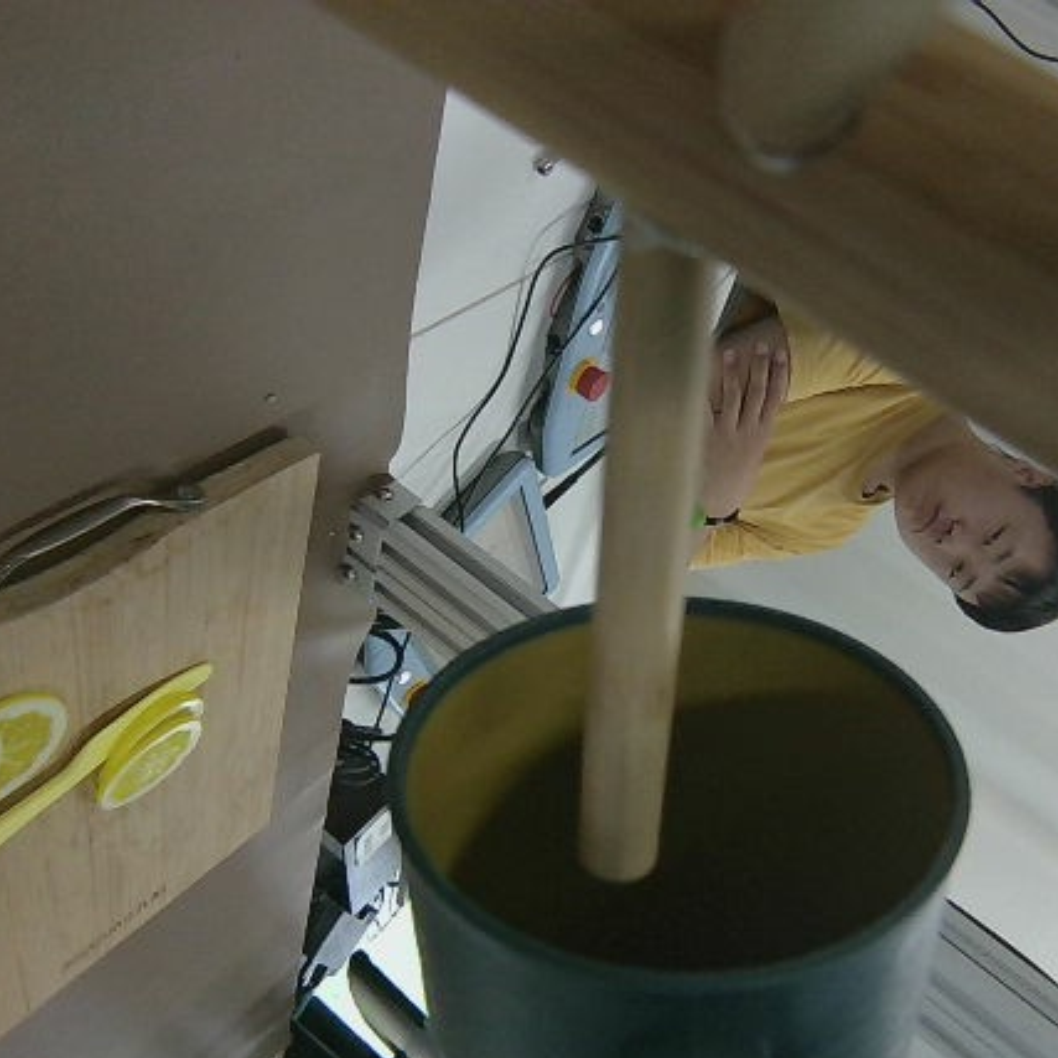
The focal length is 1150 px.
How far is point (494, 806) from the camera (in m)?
0.174
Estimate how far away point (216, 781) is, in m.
0.641
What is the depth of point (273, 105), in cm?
39.1
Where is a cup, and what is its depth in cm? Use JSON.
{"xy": [690, 1027], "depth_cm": 11.9}
